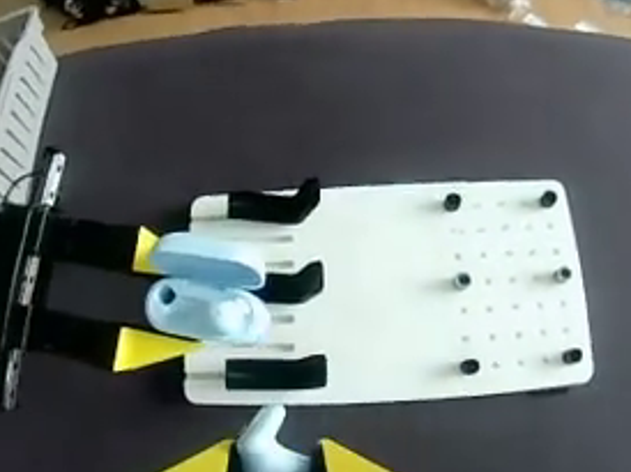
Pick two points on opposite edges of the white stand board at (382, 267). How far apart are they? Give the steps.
True span ≈ 15.6 cm
Endpoints: (378, 188), (390, 402)
Span in pixels = √((390 - 378)² + (402 - 188)²) = 214 px
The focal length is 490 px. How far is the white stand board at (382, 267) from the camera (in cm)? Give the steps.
Distance from the camera = focal length × true span / span in pixels = 490 × 15.6 / 214 = 35.7 cm
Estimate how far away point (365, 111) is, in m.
0.389
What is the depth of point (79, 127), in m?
0.426
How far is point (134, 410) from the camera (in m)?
0.341
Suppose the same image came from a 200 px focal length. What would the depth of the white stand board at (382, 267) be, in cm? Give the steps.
Distance from the camera = focal length × true span / span in pixels = 200 × 15.6 / 214 = 14.6 cm
